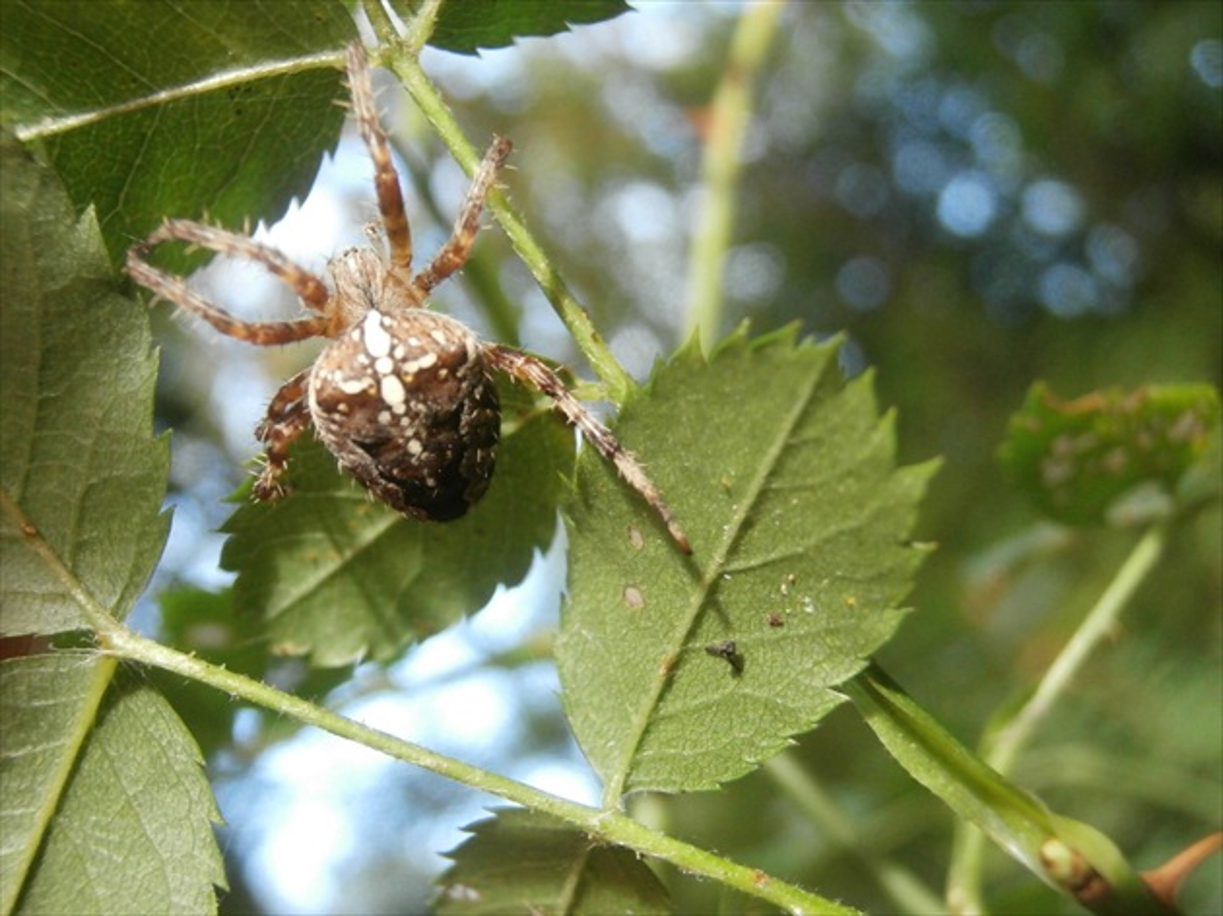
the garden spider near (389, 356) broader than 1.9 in No.
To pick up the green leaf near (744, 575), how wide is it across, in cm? 1.4 cm or so.
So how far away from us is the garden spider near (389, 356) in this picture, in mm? The garden spider near (389, 356) sits about 91 mm away.
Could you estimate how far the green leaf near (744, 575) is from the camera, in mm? That's 74 mm.
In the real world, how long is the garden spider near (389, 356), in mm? I'd put the garden spider near (389, 356) at 30 mm.
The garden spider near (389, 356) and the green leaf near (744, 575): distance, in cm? roughly 2.6 cm
